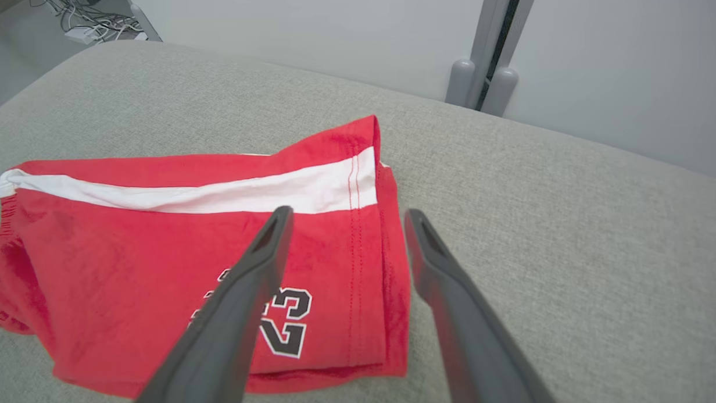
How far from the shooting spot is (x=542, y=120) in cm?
50.5

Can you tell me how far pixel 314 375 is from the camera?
0.139 metres

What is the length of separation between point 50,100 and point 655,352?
64.3 centimetres

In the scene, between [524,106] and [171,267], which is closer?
[171,267]

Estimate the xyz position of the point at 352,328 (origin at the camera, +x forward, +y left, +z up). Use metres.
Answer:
(0.146, 0.003, -0.065)

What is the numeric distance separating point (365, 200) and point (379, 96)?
6.01 inches

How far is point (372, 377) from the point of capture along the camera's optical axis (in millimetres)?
151

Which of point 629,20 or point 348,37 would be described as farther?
point 348,37

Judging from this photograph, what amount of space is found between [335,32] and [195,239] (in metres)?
0.518

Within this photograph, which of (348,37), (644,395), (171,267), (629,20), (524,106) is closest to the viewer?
(644,395)

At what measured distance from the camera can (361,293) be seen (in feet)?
0.519

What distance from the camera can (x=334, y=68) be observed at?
626 millimetres

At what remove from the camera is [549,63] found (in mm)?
435

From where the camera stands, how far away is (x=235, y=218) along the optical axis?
0.655 feet

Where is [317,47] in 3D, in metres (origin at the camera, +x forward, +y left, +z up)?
(0.610, 0.088, 0.334)

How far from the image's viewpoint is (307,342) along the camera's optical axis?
0.458 ft

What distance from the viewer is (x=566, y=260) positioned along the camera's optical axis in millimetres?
179

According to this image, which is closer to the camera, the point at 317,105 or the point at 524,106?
the point at 317,105

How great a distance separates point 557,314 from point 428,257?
0.429ft

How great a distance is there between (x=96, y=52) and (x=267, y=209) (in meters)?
0.492

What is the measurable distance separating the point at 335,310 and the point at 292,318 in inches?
0.88

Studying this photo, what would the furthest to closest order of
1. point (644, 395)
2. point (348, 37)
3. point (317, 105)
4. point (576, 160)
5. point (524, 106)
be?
point (348, 37)
point (524, 106)
point (317, 105)
point (576, 160)
point (644, 395)

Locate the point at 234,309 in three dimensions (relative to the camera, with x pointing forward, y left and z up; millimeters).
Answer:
(66, 29, -26)
